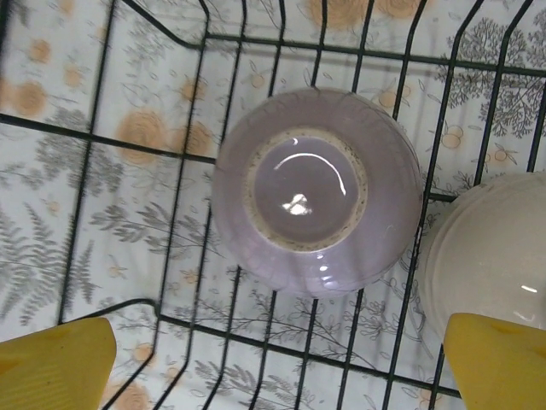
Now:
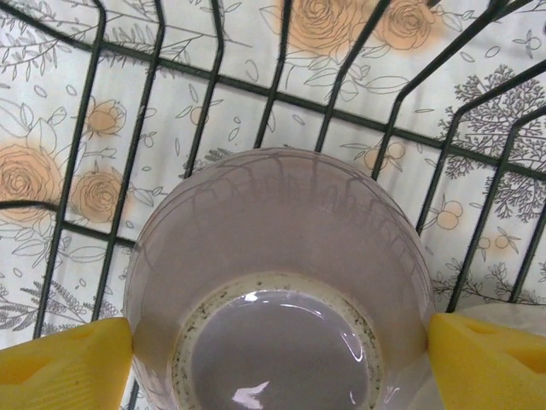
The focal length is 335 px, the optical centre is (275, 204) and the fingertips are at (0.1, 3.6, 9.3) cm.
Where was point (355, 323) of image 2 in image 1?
[345, 150]
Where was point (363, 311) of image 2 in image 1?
[348, 142]
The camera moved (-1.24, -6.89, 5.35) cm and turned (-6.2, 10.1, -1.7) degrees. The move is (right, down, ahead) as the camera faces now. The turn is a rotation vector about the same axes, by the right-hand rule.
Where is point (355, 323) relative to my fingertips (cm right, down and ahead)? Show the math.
Same point in image 1: (345, 150)
Lens distortion: small
Without the rotation = (345, 150) rotated by (6.2, -10.1, 1.7) degrees = (288, 115)
Parallax in y = 115 − 323 = -208 px
Pixels from centre = 115 − 204 = -89 px
Depth = (focal length × move down − pixels from centre × move ahead) / parallax = (335 × (-6.89) − (-89) × 5.35) / (-208) = (-2308.15 − (-476.15)) / (-208) = -1832 / (-208) = 8.8 cm
Right of the camera = (x − centre x) × depth / focal length = (355 − 275) × 8.8 / 335 = 2.1 cm
Down from the camera = (y − centre y) × depth / focal length = (323 − 204) × 8.8 / 335 = 3.1 cm
From the fingertips = (right, down, depth) − fingertips = (2.1, 3.1, 8.8) − (0.1, 3.6, 9.3) = (2.0, -0.5, -0.5) cm
If I closed now, would that point be between the fingertips? maybe
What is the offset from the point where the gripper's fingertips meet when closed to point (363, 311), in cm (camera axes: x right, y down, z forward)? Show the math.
Same point in image 1: (348, 142)
Lens distortion: small
Without the rotation = (348, 142) rotated by (6.2, -10.1, 1.7) degrees = (291, 107)
Parallax in y = 107 − 311 = -204 px
Pixels from centre = 107 − 204 = -97 px
Depth = (focal length × move down − pixels from centre × move ahead) / parallax = (335 × (-6.89) − (-97) × 5.35) / (-204) = (-2308.15 − (-518.95)) / (-204) = -1789.2 / (-204) = 8.8 cm
Right of the camera = (x − centre x) × depth / focal length = (363 − 275) × 8.8 / 335 = 2.3 cm
Down from the camera = (y − centre y) × depth / focal length = (311 − 204) × 8.8 / 335 = 2.8 cm
From the fingertips = (right, down, depth) − fingertips = (2.3, 2.8, 8.8) − (0.1, 3.6, 9.3) = (2.2, -0.8, -0.5) cm
If I closed now, would that point be between the fingertips? maybe
